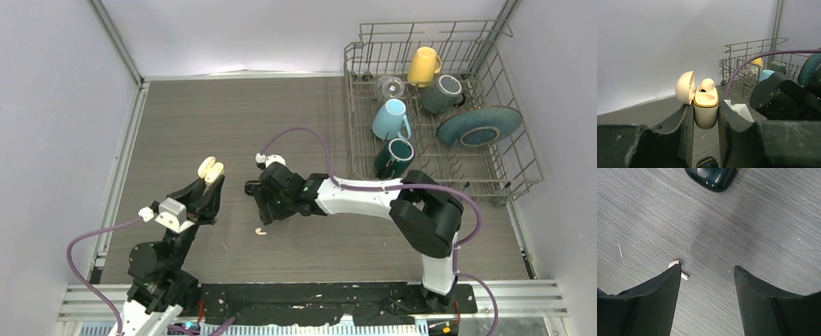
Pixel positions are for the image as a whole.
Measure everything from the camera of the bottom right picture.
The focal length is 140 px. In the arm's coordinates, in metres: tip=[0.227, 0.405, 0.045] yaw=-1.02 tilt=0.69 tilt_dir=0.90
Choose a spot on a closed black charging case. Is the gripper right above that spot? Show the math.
Closed black charging case: at (712, 175)
Going straight down, the gripper lands at: (713, 261)
Gap right in the picture ≈ 0.004 m
Gap up in the picture ≈ 0.093 m
Picture right, in the arm's axes = (cos(yaw), sin(yaw)) = (cos(-1.02), sin(-1.02)) = (0.523, -0.852)
Picture up, in the arm's axes = (-sin(yaw), cos(yaw)) = (0.852, 0.523)
Move = gap right × picture right + gap up × picture up = 0.004 × (0.523, -0.852) + 0.093 × (0.852, 0.523) = (0.081, 0.045) m
Goal = tip + move = (0.227, 0.405) + (0.081, 0.045) = (0.308, 0.450) m
Length of the move = √(0.081² + 0.045²) = 0.093 m
Lined up (within 0.02 m)? 0.093 ≥ 0.02, so no
